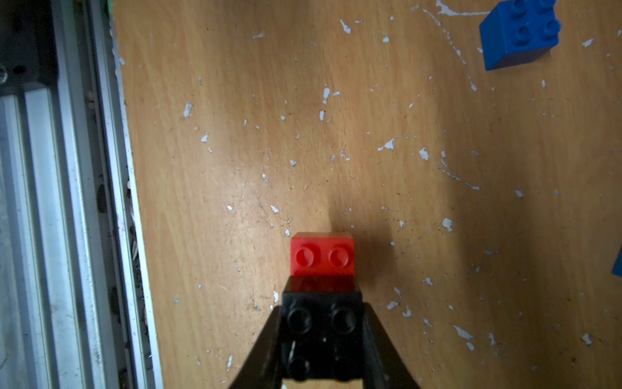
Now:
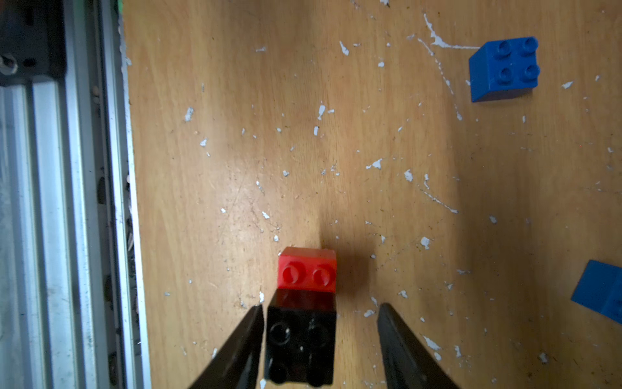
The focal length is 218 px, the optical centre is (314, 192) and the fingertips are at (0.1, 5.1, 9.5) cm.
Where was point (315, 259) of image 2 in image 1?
[331, 239]
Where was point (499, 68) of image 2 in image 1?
[515, 28]
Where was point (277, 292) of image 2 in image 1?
[291, 278]
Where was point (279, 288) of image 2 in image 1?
[293, 275]
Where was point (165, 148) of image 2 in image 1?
[165, 147]
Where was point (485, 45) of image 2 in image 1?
[496, 7]
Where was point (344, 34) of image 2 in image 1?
[345, 11]
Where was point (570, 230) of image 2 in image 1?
[605, 198]
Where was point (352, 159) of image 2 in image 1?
[363, 142]
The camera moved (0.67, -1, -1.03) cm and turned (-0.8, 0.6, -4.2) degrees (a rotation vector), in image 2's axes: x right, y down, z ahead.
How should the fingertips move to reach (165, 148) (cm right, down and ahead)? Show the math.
Same point in image 1: (165, 147)
Lens distortion: small
Corrected for the turn = (165, 147) rotated by (0.8, -0.6, 4.2) degrees = (165, 132)
Shift in y = 132 − 148 = -16 px
Pixels from centre = 132 − 192 = -60 px
Depth = (focal length × move down − pixels from centre × move ahead) / shift = (218 × (-1) − (-60) × (-1.03)) / (-16) = (-218 − 61.8) / (-16) = -279.8 / (-16) = 17.5 cm
Right of the camera ≈ -12.0 cm
Down from the camera ≈ -3.3 cm
Offset = (right, down, depth) − fingertips = (-12.0, -3.3, 17.5) − (0.1, 5.1, 9.5) = (-12.1, -8.4, 8.0) cm
If I closed now, would that point be between the fingertips? no
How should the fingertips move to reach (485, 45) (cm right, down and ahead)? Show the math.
Same point in image 1: (496, 7)
Lens distortion: small
Corrected for the turn = (496, 7) rotated by (0.8, -0.6, 4.2) degrees = (507, 17)
Shift in y = 17 − 45 = -28 px
Pixels from centre = 17 − 192 = -175 px
Depth = (focal length × move down − pixels from centre × move ahead) / shift = (218 × (-1) − (-175) × (-1.03)) / (-28) = (-218 − 180.25) / (-28) = -398.25 / (-28) = 14.2 cm
Right of the camera ≈ 11.1 cm
Down from the camera ≈ -9.0 cm
Offset = (right, down, depth) − fingertips = (11.1, -9.0, 14.2) − (0.1, 5.1, 9.5) = (11.0, -14.1, 4.7) cm
If I closed now, would that point be between the fingertips? no
